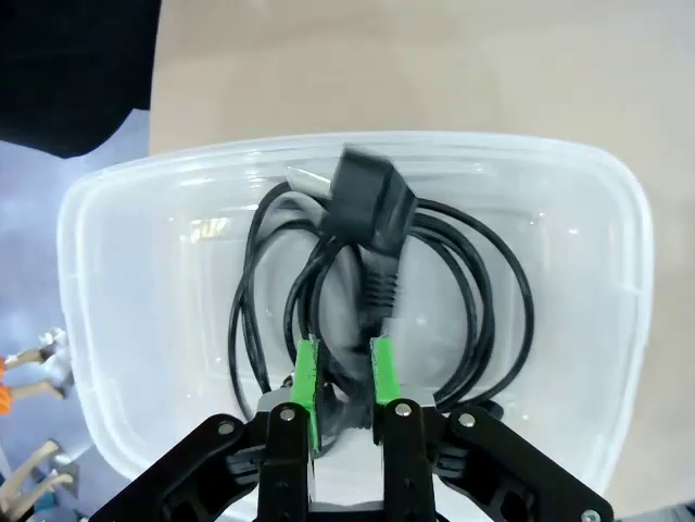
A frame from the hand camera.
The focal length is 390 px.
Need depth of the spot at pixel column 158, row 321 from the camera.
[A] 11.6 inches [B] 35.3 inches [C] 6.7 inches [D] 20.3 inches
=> A
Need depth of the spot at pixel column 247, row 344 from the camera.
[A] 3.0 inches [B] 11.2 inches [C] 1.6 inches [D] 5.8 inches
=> B
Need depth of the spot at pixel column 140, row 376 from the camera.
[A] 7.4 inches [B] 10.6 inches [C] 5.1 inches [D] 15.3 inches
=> B
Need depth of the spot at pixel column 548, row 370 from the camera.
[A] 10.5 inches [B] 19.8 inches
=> A
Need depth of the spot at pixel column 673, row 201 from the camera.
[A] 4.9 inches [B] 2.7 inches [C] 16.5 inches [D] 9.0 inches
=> D
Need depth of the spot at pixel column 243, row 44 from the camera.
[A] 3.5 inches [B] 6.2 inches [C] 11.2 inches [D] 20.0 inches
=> C
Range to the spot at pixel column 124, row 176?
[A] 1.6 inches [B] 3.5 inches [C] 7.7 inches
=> C
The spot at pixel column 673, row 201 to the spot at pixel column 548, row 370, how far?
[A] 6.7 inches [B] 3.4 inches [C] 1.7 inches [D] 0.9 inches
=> A
